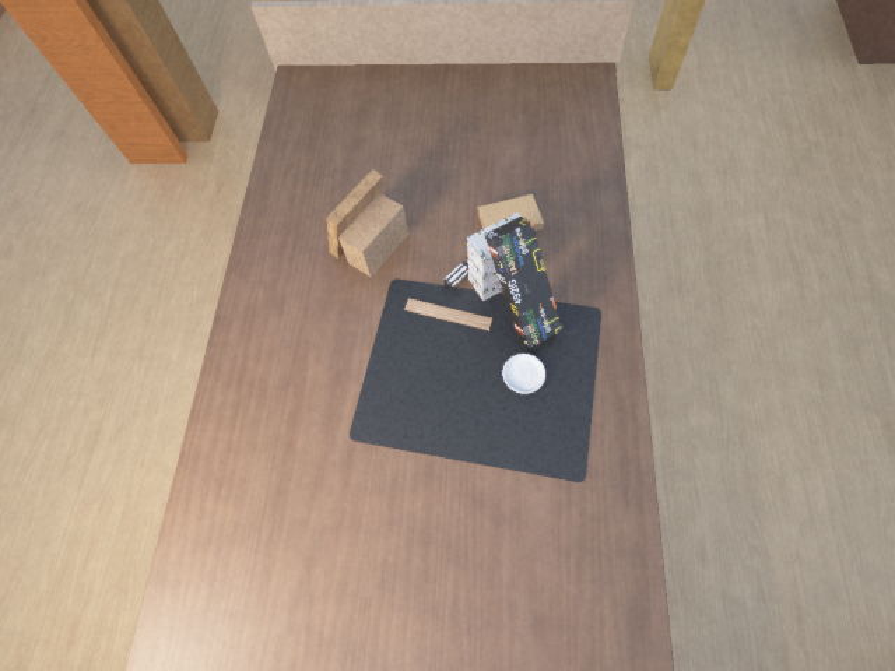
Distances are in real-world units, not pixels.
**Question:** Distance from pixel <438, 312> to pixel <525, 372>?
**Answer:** roughly 8.6 inches

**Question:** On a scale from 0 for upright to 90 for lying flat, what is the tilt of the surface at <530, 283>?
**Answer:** roughly 36 deg

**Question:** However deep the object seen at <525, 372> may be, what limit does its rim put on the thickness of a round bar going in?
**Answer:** roughly 3.0 inches

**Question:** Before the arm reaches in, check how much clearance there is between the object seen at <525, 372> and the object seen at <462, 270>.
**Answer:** roughly 7.9 inches

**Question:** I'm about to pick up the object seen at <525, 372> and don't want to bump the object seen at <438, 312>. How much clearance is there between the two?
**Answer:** roughly 3.1 inches

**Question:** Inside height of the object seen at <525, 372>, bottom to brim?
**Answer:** roughly 0.4 inches

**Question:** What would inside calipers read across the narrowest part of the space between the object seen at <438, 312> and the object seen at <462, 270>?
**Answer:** roughly 1.7 inches

